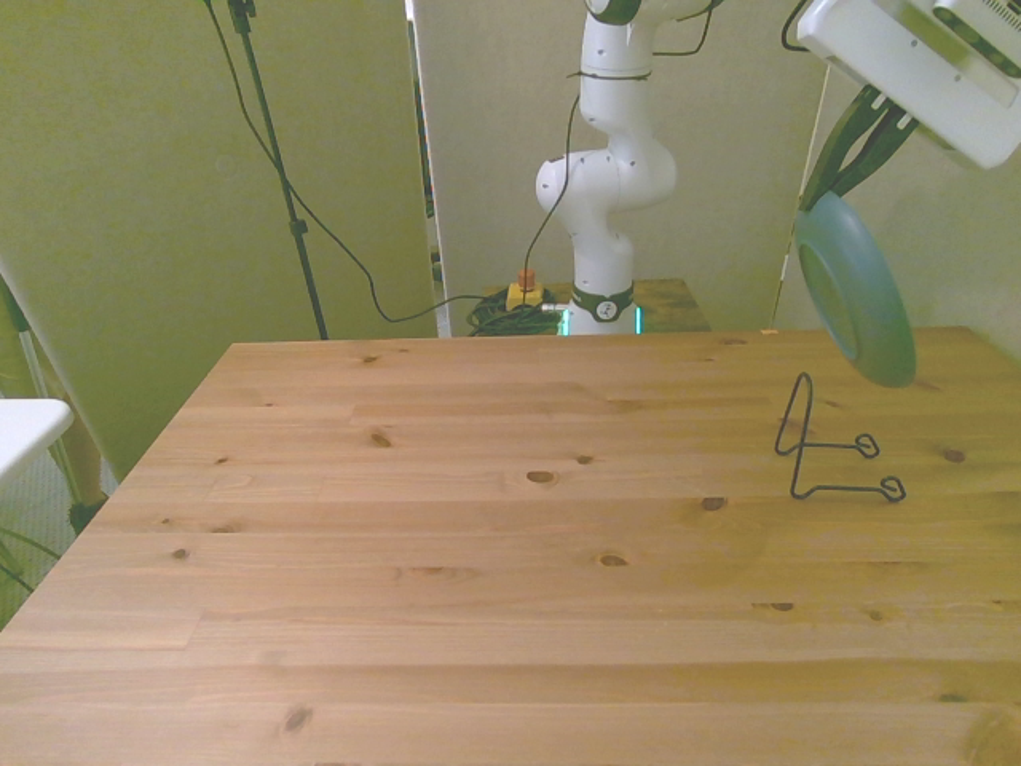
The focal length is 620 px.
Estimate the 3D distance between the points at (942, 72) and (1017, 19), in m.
0.06
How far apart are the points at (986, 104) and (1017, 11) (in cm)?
6.1
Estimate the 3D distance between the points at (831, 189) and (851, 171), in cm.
1.9
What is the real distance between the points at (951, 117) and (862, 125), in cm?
6.4
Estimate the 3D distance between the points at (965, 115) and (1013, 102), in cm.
3.4
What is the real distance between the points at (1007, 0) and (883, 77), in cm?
8.4
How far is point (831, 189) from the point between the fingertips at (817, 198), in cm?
1.3
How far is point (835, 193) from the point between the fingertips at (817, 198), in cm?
1.5
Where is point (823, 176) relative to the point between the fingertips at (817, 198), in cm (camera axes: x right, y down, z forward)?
-0.3, -1.3, -1.7
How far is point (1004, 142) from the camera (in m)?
0.49
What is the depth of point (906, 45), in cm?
47.2
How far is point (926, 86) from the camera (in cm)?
48.0
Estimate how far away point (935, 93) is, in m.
0.48
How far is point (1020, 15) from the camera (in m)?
0.45
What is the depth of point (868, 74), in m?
0.51
